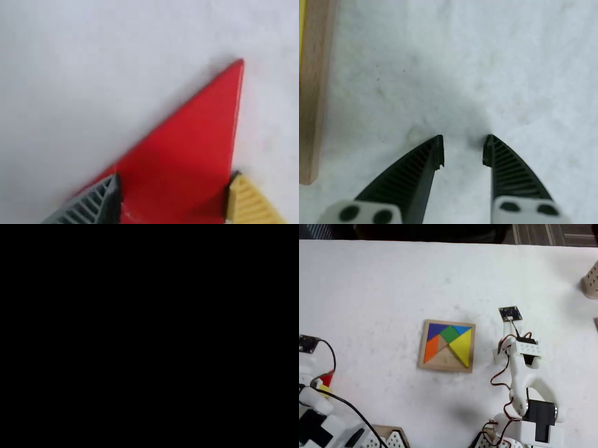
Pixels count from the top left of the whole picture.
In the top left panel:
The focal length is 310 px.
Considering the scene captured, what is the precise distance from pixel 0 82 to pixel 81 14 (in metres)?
0.045

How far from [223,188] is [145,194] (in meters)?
0.030

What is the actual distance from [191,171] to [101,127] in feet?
0.132

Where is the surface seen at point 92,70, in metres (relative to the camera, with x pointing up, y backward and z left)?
(0.016, -0.121, 0.022)

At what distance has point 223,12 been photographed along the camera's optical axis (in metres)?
0.109

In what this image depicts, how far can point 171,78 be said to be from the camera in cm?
11.7

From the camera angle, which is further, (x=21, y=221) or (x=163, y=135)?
(x=21, y=221)

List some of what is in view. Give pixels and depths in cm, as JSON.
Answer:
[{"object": "red triangle", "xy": [182, 165], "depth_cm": 11.7}]

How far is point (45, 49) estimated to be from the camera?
12.2cm

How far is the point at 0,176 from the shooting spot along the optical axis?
0.140 m

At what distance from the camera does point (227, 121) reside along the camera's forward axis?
112 mm

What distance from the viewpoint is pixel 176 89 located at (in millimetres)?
118

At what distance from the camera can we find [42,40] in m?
0.121

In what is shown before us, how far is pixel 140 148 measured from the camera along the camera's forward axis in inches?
4.77

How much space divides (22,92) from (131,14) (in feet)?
0.181

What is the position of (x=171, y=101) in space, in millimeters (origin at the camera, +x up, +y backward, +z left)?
(4, -119, -8)

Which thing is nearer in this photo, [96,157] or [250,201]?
[250,201]

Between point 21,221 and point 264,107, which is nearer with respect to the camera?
point 264,107
